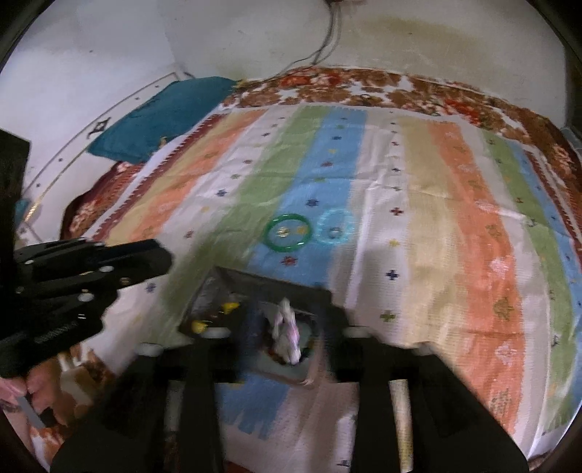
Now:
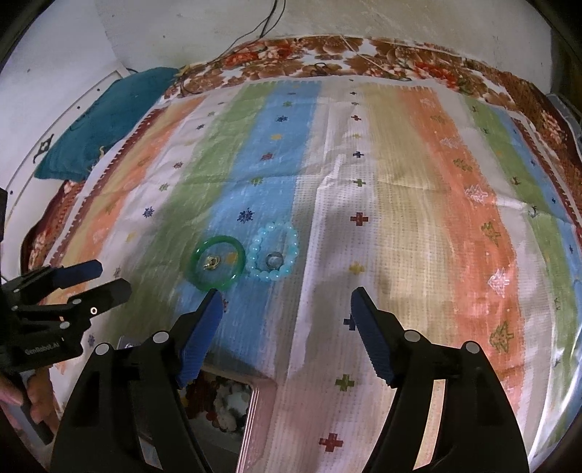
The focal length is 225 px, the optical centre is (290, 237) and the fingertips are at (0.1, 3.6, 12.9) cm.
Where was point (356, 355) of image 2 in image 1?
[395, 297]
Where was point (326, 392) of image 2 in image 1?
[373, 322]
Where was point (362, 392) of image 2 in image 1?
[400, 324]
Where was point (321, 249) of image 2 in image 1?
[370, 228]
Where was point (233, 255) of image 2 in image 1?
[302, 228]
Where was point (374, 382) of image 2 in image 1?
[409, 317]
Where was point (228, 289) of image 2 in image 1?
[298, 250]
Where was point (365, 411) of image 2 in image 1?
[402, 339]
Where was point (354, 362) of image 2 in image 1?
[393, 302]
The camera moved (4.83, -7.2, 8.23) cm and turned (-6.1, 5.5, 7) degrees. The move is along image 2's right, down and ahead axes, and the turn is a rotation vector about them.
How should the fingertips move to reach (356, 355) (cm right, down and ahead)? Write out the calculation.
In image 1: (395, 297)
Lens distortion: too large to triangulate
Depth by eye ~ 17.3 cm
Right of the camera ~ 5.9 cm
Down from the camera ~ 10.4 cm
Offset = (right, down, depth) - fingertips = (5.9, 10.4, 17.3) - (0.1, 3.6, 12.9) = (5.8, 6.8, 4.4) cm
If I closed now, would that point be between the fingertips? no
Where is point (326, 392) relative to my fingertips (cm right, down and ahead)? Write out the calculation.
In image 1: (373, 322)
Lens distortion: too large to triangulate
Depth by eye ~ 15.9 cm
Right of the camera ~ 3.2 cm
Down from the camera ~ 13.4 cm
Offset = (right, down, depth) - fingertips = (3.2, 13.4, 15.9) - (0.1, 3.6, 12.9) = (3.1, 9.8, 3.0) cm
If I closed now, would that point be between the fingertips? no
